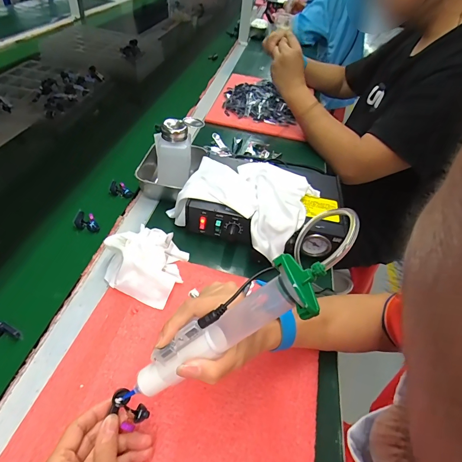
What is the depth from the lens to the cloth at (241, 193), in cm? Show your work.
Edges: (188, 179), (302, 225)
Real span across the view: about 19.5 cm
Apparent span = sqrt((302 - 188)^2 + (225 - 179)^2) = 123 px
Focal length: about 310 px
Depth = focal length * real span / apparent span = 310 * 19.5 / 123 = 49.1 cm
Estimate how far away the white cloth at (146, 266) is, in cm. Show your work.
Edges: (157, 228), (157, 309)
Real span across the view: about 10.6 cm
Apparent span = 309 - 228 = 81 px
Depth = focal length * real span / apparent span = 310 * 10.6 / 81 = 40.6 cm
